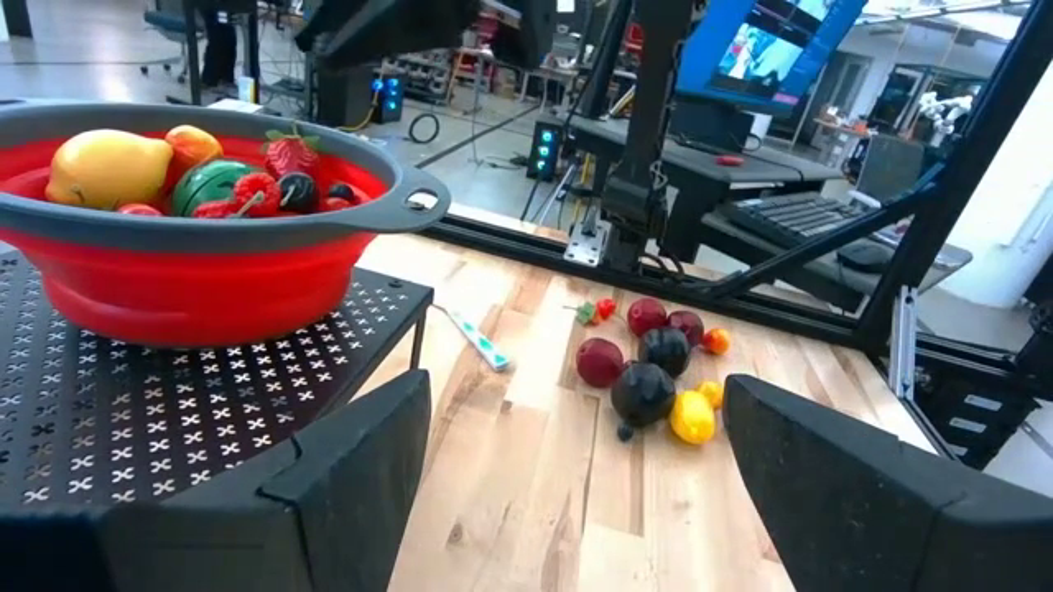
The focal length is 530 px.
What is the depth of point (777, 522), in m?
0.09
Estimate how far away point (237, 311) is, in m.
0.23
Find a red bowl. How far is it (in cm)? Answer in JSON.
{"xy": [166, 282], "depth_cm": 20.1}
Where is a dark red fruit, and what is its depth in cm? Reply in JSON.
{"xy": [601, 360], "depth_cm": 52.6}
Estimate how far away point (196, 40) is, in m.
3.26
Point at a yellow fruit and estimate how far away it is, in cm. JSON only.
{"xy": [107, 163], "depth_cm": 26.3}
